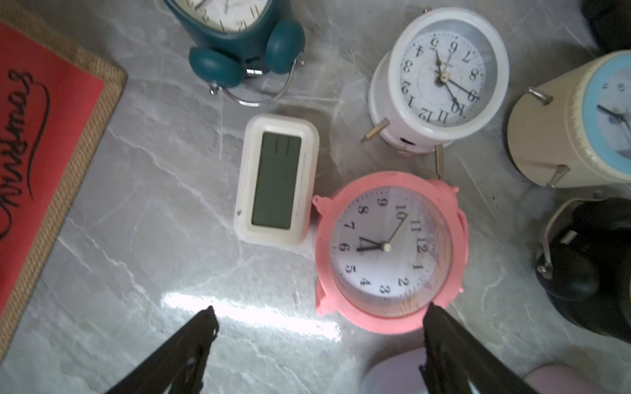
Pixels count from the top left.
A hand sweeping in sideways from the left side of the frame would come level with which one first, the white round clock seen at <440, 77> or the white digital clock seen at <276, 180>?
the white digital clock
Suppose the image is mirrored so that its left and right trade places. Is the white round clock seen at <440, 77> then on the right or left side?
left
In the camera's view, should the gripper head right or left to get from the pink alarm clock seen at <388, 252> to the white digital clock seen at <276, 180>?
left
